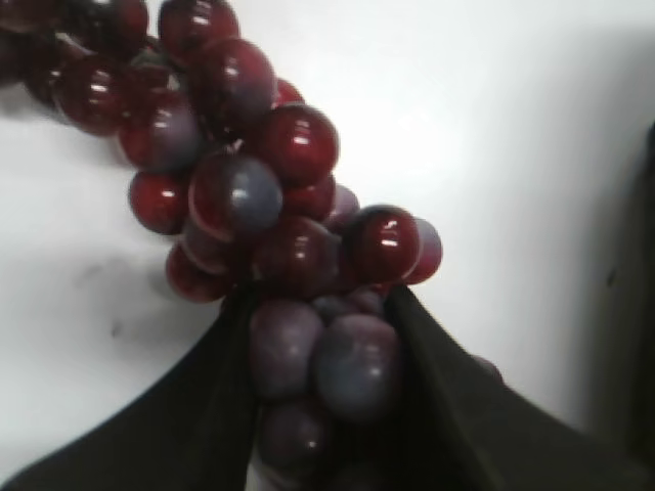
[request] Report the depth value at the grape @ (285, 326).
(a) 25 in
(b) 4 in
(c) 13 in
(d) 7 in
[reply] (b)
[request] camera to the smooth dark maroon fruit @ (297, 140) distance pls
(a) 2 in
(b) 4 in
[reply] (b)
